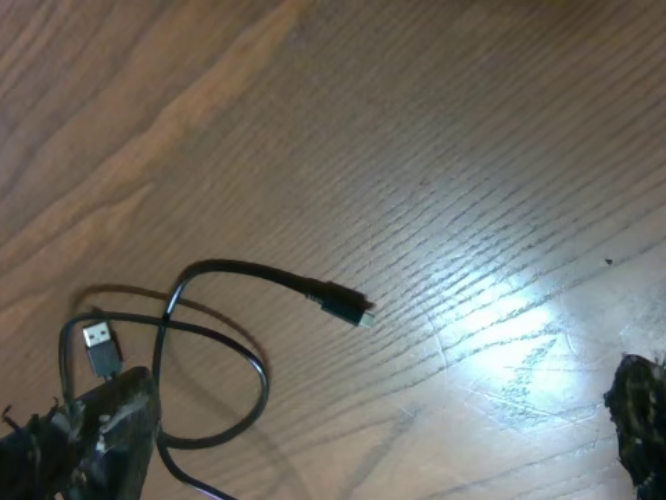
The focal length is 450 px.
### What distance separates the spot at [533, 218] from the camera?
About 19.1 centimeters

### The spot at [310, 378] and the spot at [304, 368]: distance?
About 0.7 centimeters

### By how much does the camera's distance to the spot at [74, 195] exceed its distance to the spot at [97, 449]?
About 16.8 centimeters

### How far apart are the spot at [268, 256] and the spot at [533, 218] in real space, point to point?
About 12.8 centimeters

